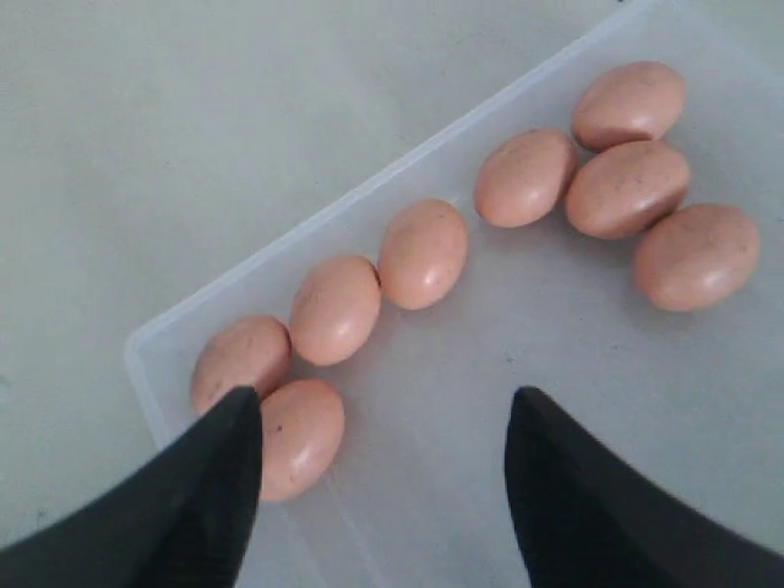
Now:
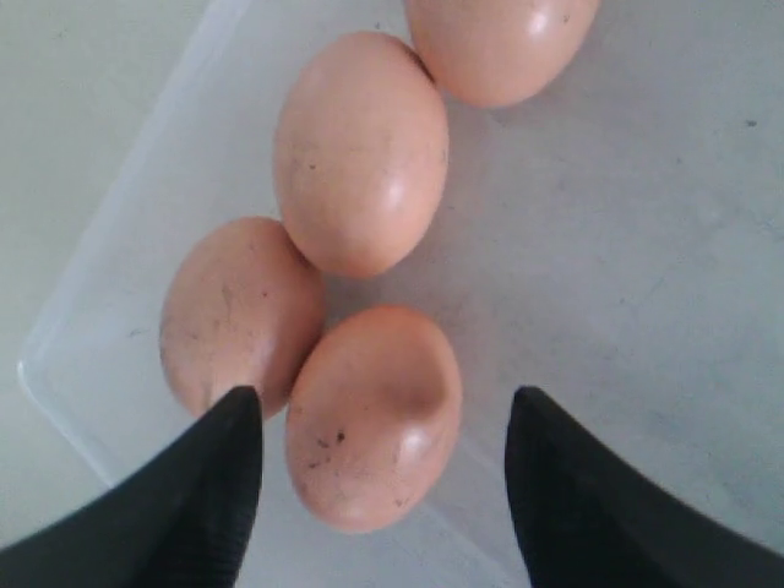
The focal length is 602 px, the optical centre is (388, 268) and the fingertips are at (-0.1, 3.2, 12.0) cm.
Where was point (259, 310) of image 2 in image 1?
[260, 357]
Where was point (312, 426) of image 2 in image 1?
[269, 419]
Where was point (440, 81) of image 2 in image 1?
[382, 286]
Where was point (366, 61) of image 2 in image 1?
[354, 265]
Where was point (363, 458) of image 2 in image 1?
[285, 444]
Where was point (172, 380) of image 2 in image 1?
[197, 379]
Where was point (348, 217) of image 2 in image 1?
[322, 328]
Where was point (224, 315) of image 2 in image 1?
[243, 352]
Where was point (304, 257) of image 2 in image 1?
[288, 346]
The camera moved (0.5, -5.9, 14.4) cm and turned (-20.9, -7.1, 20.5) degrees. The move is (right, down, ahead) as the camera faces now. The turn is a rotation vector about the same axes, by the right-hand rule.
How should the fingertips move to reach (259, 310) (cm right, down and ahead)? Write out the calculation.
In image 1: (260, 357)
Lens distortion: small
Without the rotation = (260, 357) rotated by (20.9, 7.1, -20.5) degrees = (335, 165)
Disparity in y = 165 - 310 = -145 px
Pixels from centre = 165 - 268 = -103 px
Depth = (focal length · move down - pixels from centre · move ahead) / disparity = (602 · (-5.9) - (-103) · 14.4) / (-145) = (-3551.8 - (-1483.2)) / (-145) = -2068.6 / (-145) = 14.3 cm
Right of the camera = (x - centre x) · depth / focal length = (259 - 388) · 14.3 / 602 = -3.1 cm
Down from the camera = (y - centre y) · depth / focal length = (310 - 268) · 14.3 / 602 = 1.0 cm
Offset = (right, down, depth) - fingertips = (-3.1, 1.0, 14.3) - (-0.1, 3.2, 12.0) = (-3.0, -2.2, 2.3) cm
Between the fingers? no
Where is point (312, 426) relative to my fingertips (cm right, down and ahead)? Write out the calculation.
In image 1: (269, 419)
Lens distortion: small
Without the rotation = (269, 419) rotated by (20.9, 7.1, -20.5) degrees = (366, 217)
Disparity in y = 217 - 426 = -209 px
Pixels from centre = 217 - 268 = -51 px
Depth = (focal length · move down - pixels from centre · move ahead) / disparity = (602 · (-5.9) - (-51) · 14.4) / (-209) = (-3551.8 - (-734.4)) / (-209) = -2817.4 / (-209) = 13.5 cm
Right of the camera = (x - centre x) · depth / focal length = (312 - 388) · 13.5 / 602 = -1.7 cm
Down from the camera = (y - centre y) · depth / focal length = (426 - 268) · 13.5 / 602 = 3.5 cm
Offset = (right, down, depth) - fingertips = (-1.7, 3.5, 13.5) - (-0.1, 3.2, 12.0) = (-1.6, 0.3, 1.5) cm
Between the fingers? maybe
